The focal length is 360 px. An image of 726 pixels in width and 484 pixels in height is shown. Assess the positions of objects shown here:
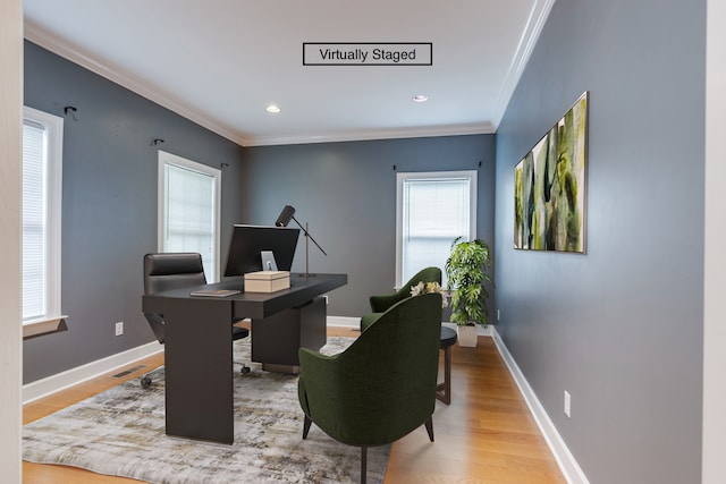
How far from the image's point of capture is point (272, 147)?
5160 millimetres

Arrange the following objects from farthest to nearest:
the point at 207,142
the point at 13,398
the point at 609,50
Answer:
the point at 207,142 > the point at 609,50 > the point at 13,398

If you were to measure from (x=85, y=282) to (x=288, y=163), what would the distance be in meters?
2.84

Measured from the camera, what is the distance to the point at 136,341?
3.47m

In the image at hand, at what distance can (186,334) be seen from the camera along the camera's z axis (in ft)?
6.45

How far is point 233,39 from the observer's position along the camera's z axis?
8.63 feet

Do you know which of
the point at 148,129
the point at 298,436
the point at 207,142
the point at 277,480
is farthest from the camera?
the point at 207,142

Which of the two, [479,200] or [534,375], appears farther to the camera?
[479,200]

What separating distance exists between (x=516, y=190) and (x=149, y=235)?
3463 mm

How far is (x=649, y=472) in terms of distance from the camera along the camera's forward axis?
3.67 ft

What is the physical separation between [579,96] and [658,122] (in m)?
0.70

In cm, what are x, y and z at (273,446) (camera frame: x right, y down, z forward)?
(-49, 113, 200)

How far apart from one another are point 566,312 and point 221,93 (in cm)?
354

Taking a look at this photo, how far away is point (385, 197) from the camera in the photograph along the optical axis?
4.81 metres

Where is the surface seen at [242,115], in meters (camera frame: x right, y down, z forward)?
(-1.41, -1.49, 4.24)

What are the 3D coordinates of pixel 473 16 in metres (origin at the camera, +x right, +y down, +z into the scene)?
(0.72, -1.47, 2.37)

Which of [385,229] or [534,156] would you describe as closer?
[534,156]

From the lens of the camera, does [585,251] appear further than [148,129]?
No

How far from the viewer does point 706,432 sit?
72 cm

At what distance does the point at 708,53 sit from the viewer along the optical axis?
2.45ft

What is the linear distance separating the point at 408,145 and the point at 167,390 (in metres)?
3.83

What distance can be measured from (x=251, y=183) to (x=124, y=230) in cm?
213

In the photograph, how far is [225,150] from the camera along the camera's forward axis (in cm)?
484
